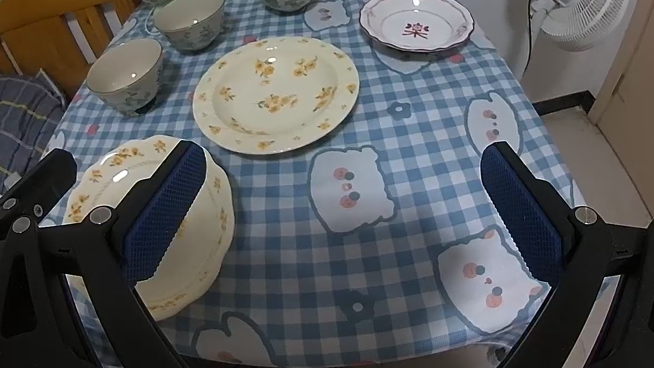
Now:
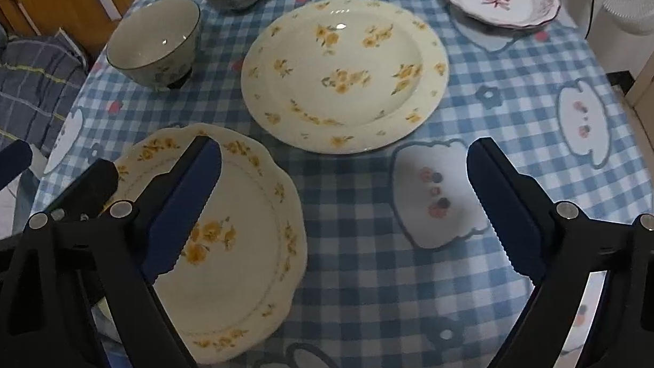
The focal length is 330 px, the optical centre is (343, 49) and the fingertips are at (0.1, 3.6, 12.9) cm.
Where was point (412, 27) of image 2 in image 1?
[333, 57]
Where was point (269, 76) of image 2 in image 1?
[215, 99]
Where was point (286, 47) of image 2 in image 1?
[230, 78]
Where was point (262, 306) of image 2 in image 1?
[200, 274]
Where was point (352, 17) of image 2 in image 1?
[285, 52]
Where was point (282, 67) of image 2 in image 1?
[226, 93]
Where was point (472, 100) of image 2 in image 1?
[384, 114]
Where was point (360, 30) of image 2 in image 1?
[291, 62]
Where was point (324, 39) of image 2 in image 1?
[262, 71]
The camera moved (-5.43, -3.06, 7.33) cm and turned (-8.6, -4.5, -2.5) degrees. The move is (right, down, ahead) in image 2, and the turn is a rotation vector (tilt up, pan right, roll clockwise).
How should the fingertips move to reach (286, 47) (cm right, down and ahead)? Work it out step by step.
Match in image 1: (230, 78)
Lens distortion: too large to triangulate
Depth ≈ 36.2 cm
Right of the camera = (x − centre x) × depth / focal length = (286 − 343) × 36.2 / 330 = -6.3 cm
Down from the camera = (y − centre y) × depth / focal length = (47 − 49) × 36.2 / 330 = -0.2 cm
Offset = (right, down, depth) − fingertips = (-6.3, -0.2, 36.2) − (0.1, 3.6, 12.9) = (-6.4, -3.8, 23.3) cm
Between the fingers? no
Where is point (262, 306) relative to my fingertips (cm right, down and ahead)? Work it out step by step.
Match in image 1: (200, 274)
Lens distortion: too large to triangulate
Depth ≈ 17.8 cm
Right of the camera ≈ -5.8 cm
Down from the camera ≈ 18.4 cm
Offset = (right, down, depth) − fingertips = (-5.8, 18.4, 17.8) − (0.1, 3.6, 12.9) = (-5.9, 14.8, 4.9) cm
Between the fingers? no
